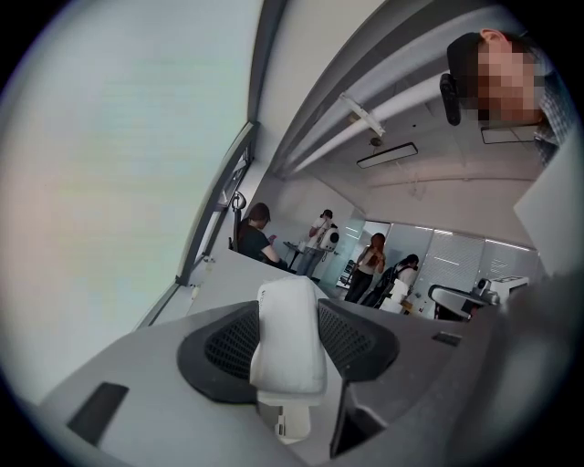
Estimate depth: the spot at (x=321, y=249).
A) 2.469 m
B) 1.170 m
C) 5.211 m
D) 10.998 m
A
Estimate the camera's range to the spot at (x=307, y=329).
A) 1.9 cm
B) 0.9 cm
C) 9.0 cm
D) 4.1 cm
C
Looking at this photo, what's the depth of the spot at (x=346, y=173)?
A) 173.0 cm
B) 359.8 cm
B
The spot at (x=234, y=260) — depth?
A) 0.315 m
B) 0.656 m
B
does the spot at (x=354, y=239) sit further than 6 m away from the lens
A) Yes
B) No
B
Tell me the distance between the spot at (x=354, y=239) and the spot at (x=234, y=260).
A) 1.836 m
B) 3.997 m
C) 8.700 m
B
